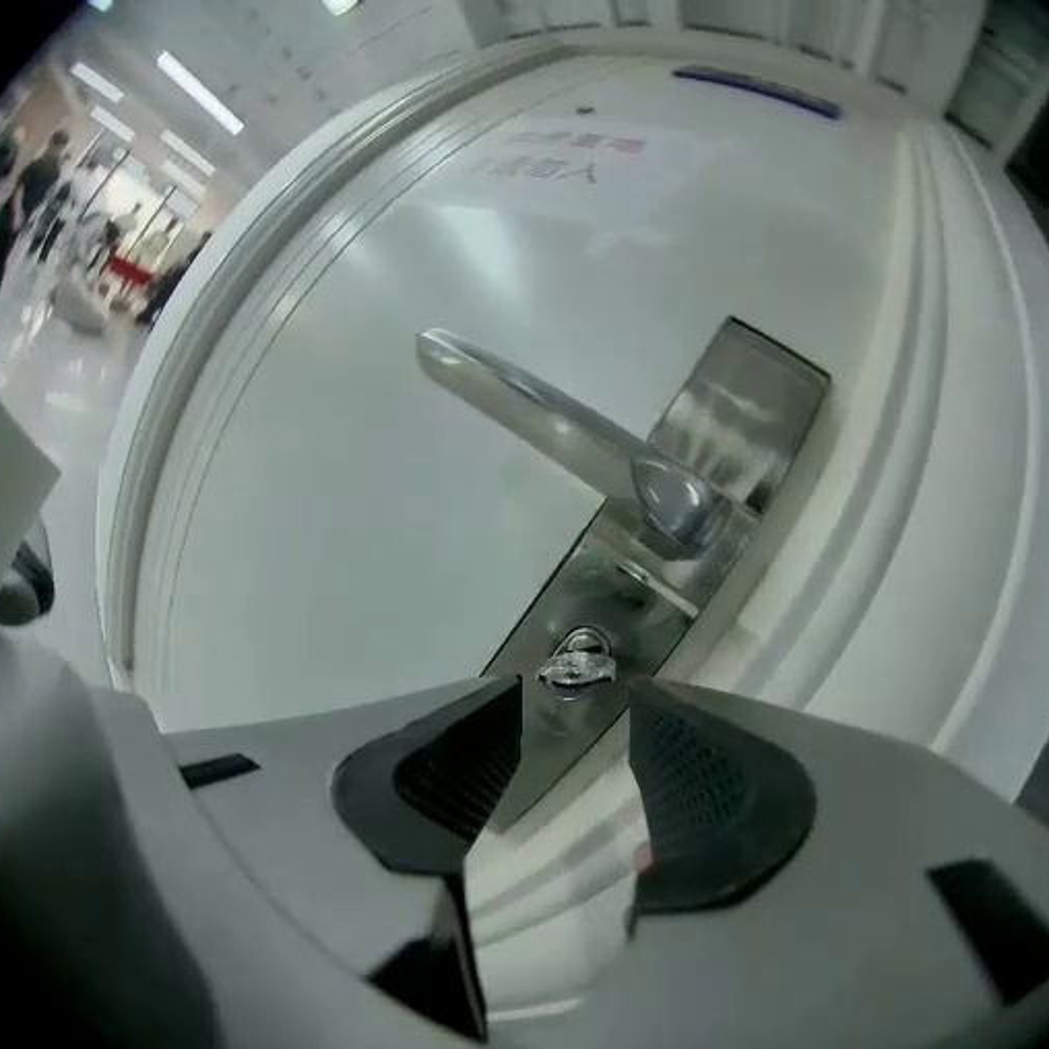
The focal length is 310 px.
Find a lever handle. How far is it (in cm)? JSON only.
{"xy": [680, 504], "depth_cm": 8.5}
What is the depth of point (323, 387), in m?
0.213
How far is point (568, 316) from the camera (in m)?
0.173
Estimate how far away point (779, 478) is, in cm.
13.1
